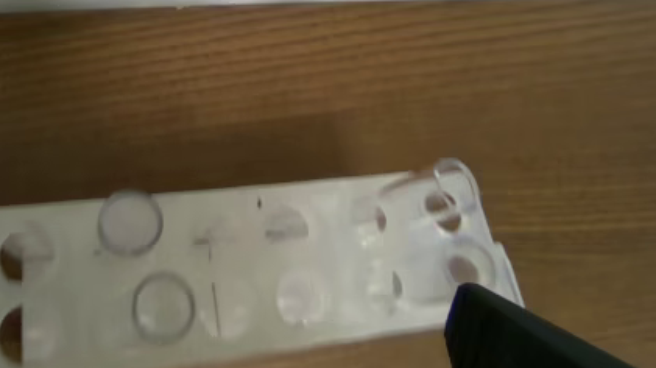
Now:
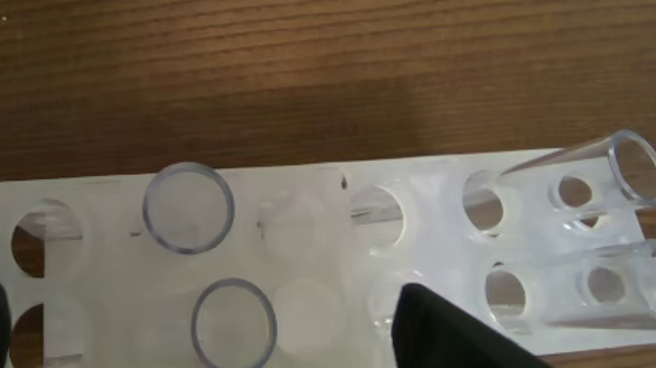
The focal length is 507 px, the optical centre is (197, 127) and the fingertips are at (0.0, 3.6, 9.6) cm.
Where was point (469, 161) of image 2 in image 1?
[355, 183]
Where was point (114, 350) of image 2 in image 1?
[79, 340]
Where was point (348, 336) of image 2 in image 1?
[261, 321]
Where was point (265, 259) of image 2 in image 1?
[198, 264]
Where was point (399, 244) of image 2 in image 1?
[304, 249]
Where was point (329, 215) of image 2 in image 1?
[247, 229]
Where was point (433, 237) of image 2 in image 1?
[330, 243]
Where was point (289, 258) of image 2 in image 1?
[219, 263]
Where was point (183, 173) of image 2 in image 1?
[125, 197]
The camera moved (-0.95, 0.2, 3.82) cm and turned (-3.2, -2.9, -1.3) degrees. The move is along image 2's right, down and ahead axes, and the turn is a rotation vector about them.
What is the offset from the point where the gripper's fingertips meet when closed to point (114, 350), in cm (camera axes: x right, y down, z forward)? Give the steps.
In image 1: (79, 340)
Lens distortion: small
With the camera's turn undone = (79, 340) rotated by (3.2, 2.9, 1.3) degrees = (104, 303)
Shift in y = 303 − 350 = -47 px
Pixels from centre = 303 − 127 = 176 px
Depth = (focal length × move down − pixels from centre × move ahead) ÷ shift = (507 × 0.2 − 176 × 3.82) ÷ (-47) = (101.4 − 672.32) ÷ (-47) = -570.92 ÷ (-47) = 12.1 cm
Right of the camera = (x − centre x) × depth ÷ focal length = (114 − 197) × 12.1 ÷ 507 = -2.0 cm
Down from the camera = (y − centre y) × depth ÷ focal length = (350 − 127) × 12.1 ÷ 507 = 5.3 cm
Offset = (right, down, depth) − fingertips = (-2.0, 5.3, 12.1) − (0.0, 3.6, 9.6) = (-2.0, 1.7, 2.5) cm
Between the fingers? no
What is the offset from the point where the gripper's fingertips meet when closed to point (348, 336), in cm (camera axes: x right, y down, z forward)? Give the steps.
In image 1: (261, 321)
Lens distortion: small
With the camera's turn undone = (261, 321) rotated by (3.2, 2.9, 1.3) degrees = (282, 292)
Shift in x = 282 − 348 = -66 px
Pixels from centre = 282 − 197 = 85 px
Depth = (focal length × move right − pixels from centre × move ahead) ÷ shift = (507 × (-0.95) − 85 × 3.82) ÷ (-66) = (-481.65 − 324.7) ÷ (-66) = -806.35 ÷ (-66) = 12.2 cm
Right of the camera = (x − centre x) × depth ÷ focal length = (348 − 197) × 12.2 ÷ 507 = 3.6 cm
Down from the camera = (y − centre y) × depth ÷ focal length = (336 − 127) × 12.2 ÷ 507 = 5.0 cm
Offset = (right, down, depth) − fingertips = (3.6, 5.0, 12.2) − (0.0, 3.6, 9.6) = (3.6, 1.4, 2.6) cm
Between the fingers? no
